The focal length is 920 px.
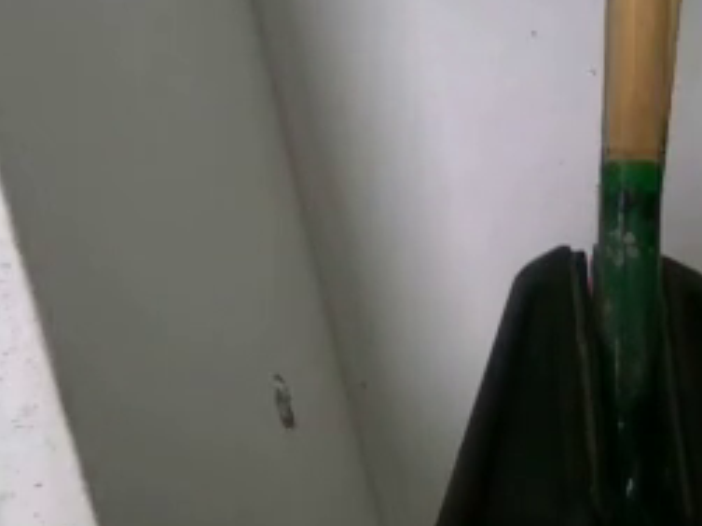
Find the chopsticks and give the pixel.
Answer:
[639, 1]

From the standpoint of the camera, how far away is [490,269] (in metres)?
0.22

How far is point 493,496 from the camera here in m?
0.09

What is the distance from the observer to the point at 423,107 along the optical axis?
213 mm

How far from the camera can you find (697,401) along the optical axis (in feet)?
0.29

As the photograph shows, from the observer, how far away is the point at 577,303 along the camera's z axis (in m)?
0.10

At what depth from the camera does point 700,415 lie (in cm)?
8.7

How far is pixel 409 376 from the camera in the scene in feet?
0.74
